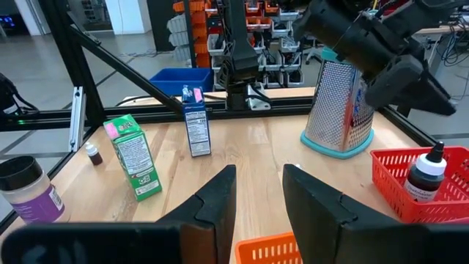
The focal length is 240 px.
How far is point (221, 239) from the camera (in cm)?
6.7
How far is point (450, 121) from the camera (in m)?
2.08
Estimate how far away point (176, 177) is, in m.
0.43
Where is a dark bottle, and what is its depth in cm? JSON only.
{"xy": [425, 174], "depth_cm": 29.0}
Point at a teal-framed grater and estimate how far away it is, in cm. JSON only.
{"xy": [341, 110], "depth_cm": 42.4}
